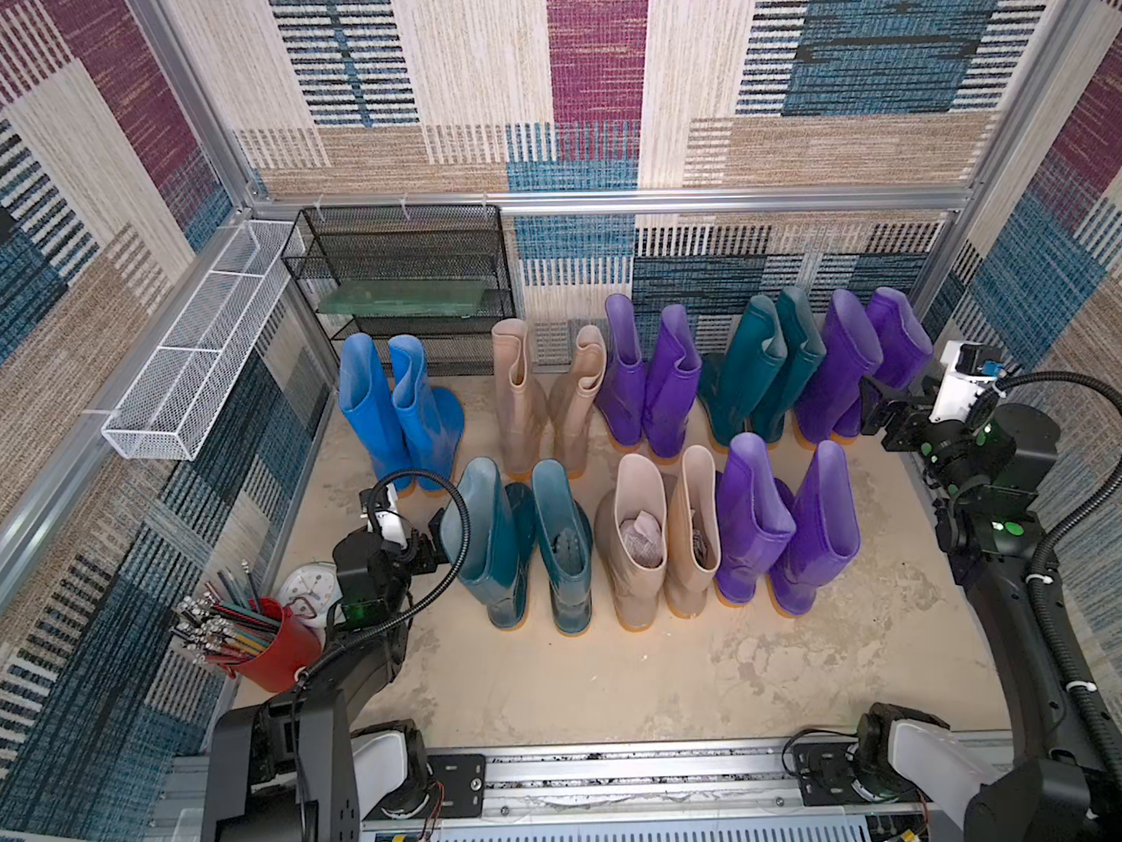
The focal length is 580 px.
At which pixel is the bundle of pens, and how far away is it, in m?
(218, 623), 0.695 m
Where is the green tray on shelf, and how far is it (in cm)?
(354, 298), 99.7 cm
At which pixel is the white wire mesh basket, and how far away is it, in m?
(175, 395), 0.730 m
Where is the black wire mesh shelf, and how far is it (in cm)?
(441, 276), 109.6 cm
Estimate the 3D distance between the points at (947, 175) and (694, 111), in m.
0.446
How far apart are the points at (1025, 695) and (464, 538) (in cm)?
53.4
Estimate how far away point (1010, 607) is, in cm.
49.3
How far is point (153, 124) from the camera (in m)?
0.761
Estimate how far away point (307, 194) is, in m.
0.950
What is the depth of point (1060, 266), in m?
0.806
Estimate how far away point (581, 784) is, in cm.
76.3
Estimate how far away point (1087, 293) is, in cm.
76.4
